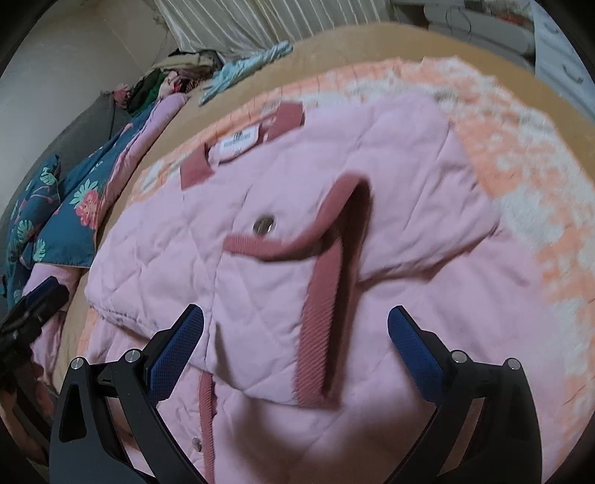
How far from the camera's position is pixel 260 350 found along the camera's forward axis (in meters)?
0.115

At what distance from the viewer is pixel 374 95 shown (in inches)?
11.74

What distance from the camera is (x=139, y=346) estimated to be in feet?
0.650

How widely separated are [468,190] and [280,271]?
0.146m

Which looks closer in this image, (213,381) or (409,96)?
(213,381)

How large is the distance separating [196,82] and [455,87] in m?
2.088

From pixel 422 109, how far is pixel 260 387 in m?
0.268

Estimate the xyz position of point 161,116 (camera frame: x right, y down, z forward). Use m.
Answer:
(-0.709, -0.675, 0.912)

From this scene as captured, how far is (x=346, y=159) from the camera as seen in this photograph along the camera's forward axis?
0.585 feet

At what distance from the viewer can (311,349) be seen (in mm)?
102

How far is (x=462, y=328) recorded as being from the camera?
10.4 centimetres

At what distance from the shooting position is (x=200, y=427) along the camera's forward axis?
4.98 inches

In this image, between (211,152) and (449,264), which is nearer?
(449,264)

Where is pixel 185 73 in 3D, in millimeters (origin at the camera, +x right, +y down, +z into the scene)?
(-970, -1506, 1411)

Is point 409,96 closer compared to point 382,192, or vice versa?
point 382,192

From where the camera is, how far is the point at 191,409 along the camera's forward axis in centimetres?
13.7

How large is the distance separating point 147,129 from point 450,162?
3.898ft

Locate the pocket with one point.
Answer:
[268,298]
